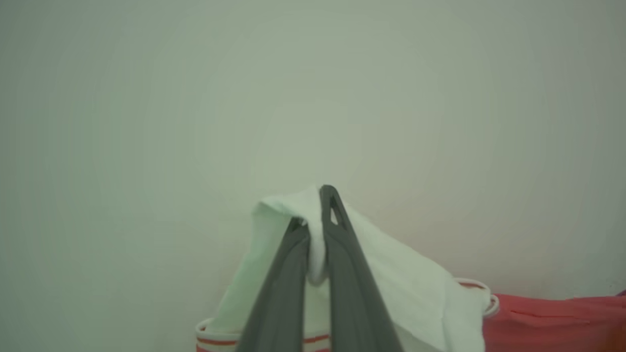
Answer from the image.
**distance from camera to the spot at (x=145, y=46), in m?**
Roughly 0.15 m from the viewpoint.

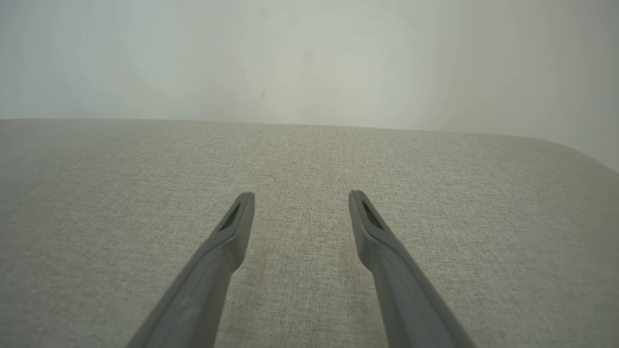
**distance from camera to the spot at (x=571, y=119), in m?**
Roughly 0.43 m from the viewpoint.

